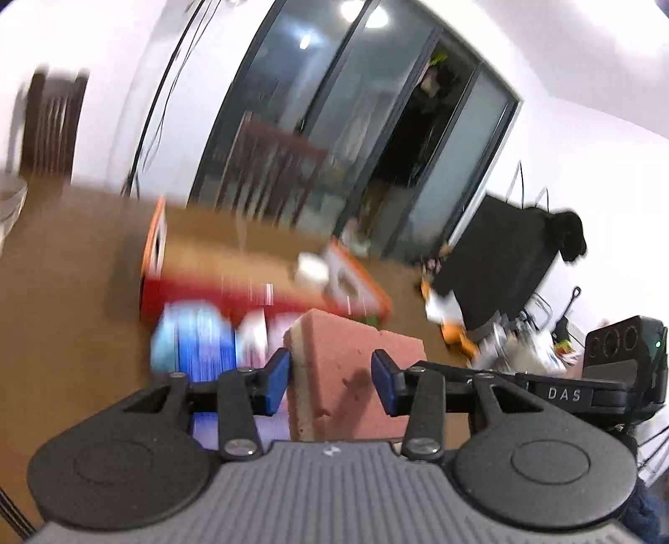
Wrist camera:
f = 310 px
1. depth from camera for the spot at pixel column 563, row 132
223.1 cm
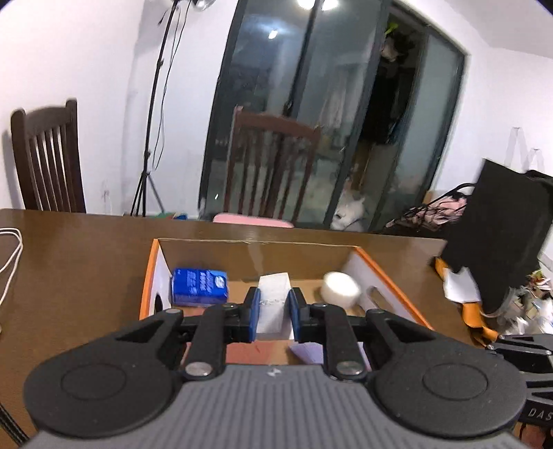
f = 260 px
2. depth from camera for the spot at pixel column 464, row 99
193.8 cm
